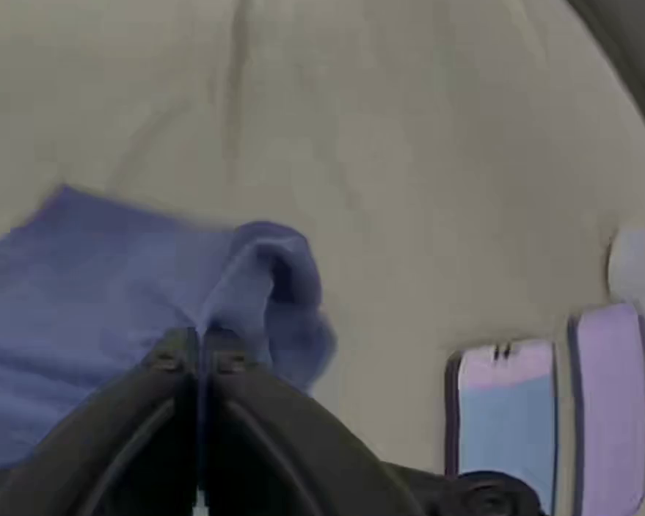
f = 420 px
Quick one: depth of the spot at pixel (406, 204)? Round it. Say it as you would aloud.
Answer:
eleven inches
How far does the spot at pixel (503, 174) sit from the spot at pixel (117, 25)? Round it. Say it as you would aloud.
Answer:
thirteen inches
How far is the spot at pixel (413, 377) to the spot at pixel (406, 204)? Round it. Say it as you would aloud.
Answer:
four inches
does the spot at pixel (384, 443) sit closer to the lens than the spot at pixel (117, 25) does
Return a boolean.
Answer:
true
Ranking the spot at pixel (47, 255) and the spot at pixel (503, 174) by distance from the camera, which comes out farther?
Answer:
the spot at pixel (503, 174)
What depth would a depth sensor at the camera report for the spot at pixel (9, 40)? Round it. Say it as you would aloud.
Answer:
ten inches
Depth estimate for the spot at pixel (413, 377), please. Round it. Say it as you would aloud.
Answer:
ten inches
